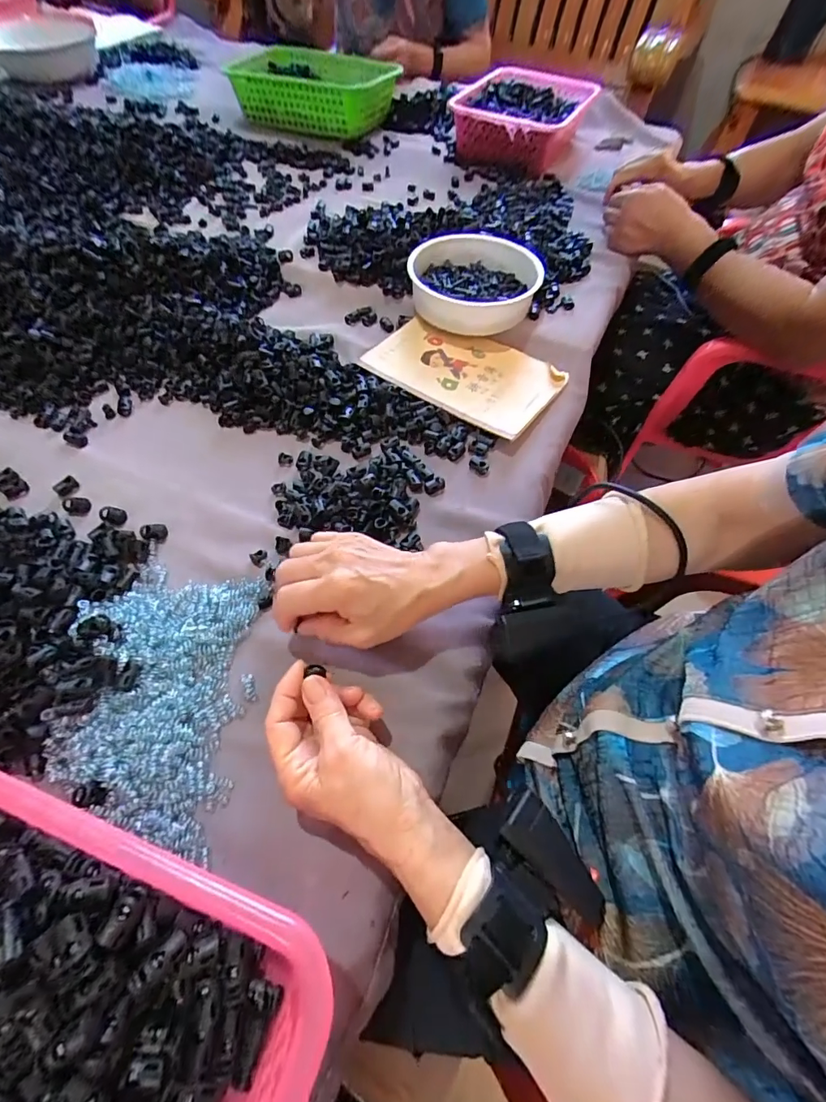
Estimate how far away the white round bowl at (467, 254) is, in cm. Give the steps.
Opposite edges: (406, 271), (544, 271)
Physical size: about 17.6 cm
Apparent size = 544 - 406 = 138 px
Focal length: about 460 px
Depth = focal length * physical size / apparent size = 460 * 17.6 / 138 = 58.7 cm
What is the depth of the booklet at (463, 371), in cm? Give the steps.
Opposite edges: (389, 335), (545, 409)
Physical size: about 20.3 cm
Apparent size = sqrt((545 - 389)^2 + (409 - 335)^2) = 173 px
Depth = focal length * physical size / apparent size = 460 * 20.3 / 173 = 54.0 cm
